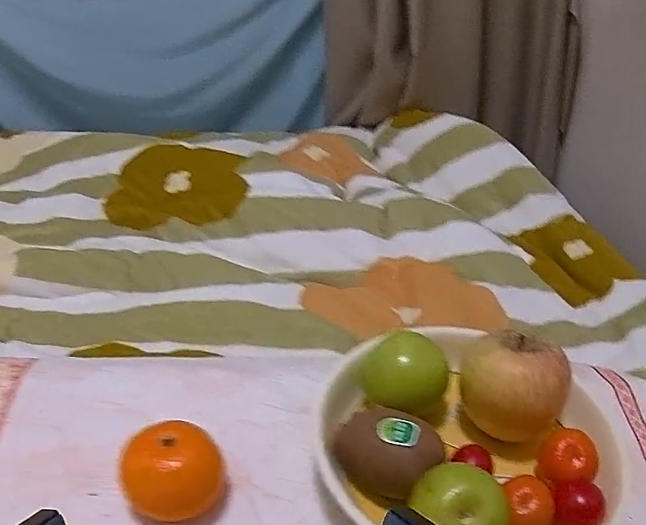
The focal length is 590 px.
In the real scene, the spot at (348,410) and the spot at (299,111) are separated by 4.3 feet, point to point.
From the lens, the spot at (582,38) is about 4.3 feet away.
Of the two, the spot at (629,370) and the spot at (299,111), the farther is the spot at (299,111).
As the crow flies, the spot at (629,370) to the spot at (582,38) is 3.2 feet.
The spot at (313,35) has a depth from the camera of 4.8 feet.
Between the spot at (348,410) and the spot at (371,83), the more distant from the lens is the spot at (371,83).
